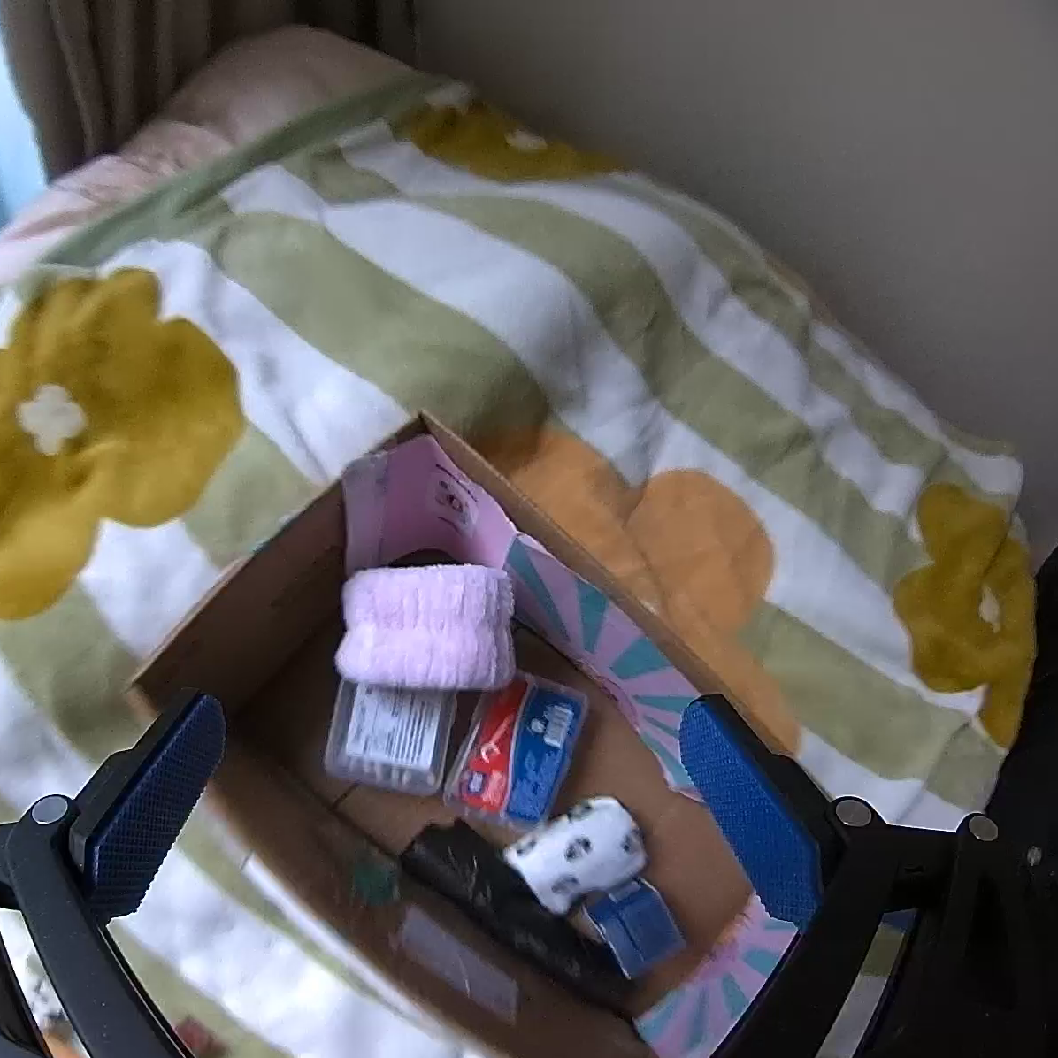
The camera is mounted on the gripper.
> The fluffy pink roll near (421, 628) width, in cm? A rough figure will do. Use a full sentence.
The breadth of the fluffy pink roll near (421, 628) is about 7 cm.
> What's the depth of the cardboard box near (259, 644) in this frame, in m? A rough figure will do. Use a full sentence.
The cardboard box near (259, 644) appears at a camera distance of 0.24 m.
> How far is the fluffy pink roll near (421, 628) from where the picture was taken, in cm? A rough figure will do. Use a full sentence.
Along the camera's viewing axis, the fluffy pink roll near (421, 628) is 22 cm out.
